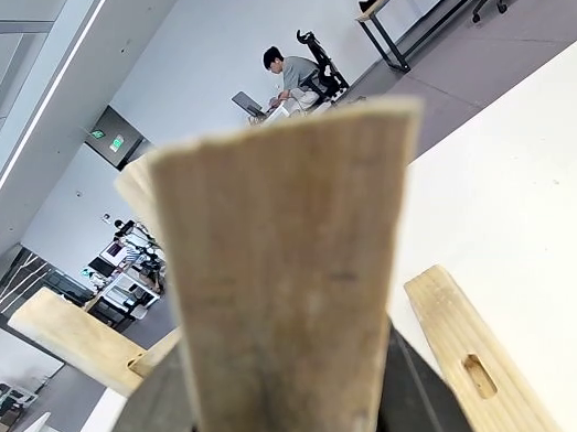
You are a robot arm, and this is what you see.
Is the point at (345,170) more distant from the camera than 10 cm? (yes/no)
No.
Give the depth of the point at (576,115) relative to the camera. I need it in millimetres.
304 mm.
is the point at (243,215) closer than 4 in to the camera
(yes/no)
Yes.
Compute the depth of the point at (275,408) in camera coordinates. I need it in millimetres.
56 mm.
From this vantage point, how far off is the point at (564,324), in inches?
7.1 in.
